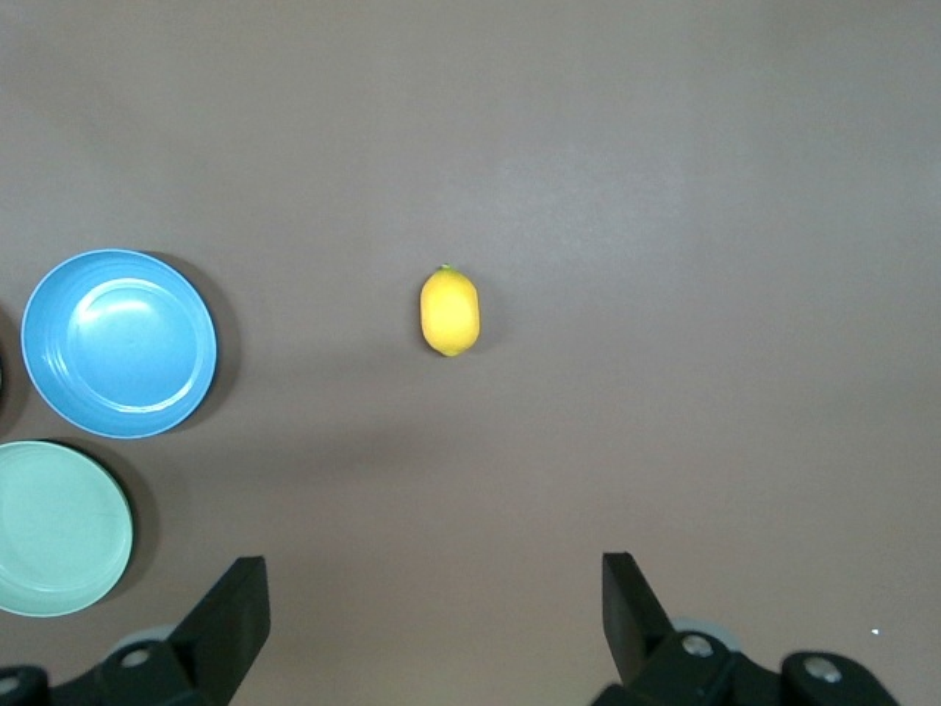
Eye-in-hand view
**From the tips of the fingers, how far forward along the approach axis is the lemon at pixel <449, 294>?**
40.2 cm

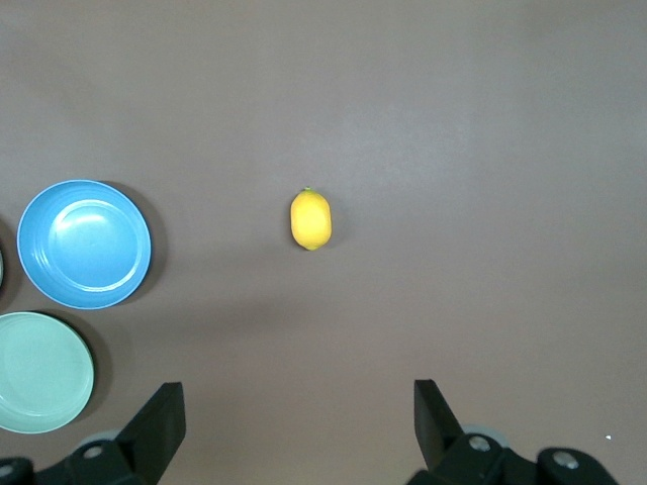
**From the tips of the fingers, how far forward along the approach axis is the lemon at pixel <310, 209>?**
40.2 cm

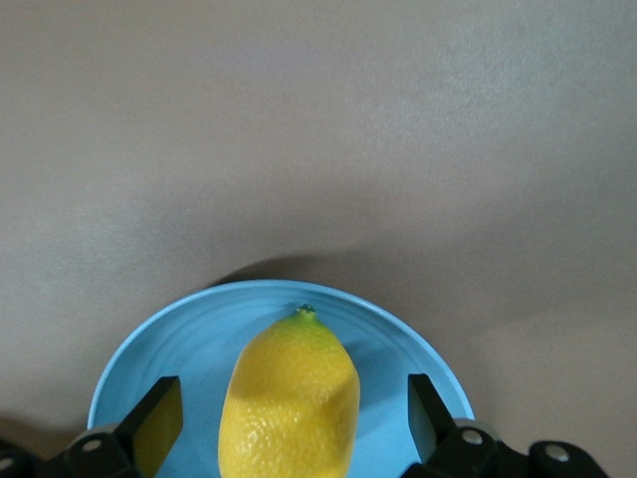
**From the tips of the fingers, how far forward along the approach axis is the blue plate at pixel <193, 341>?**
4.3 cm

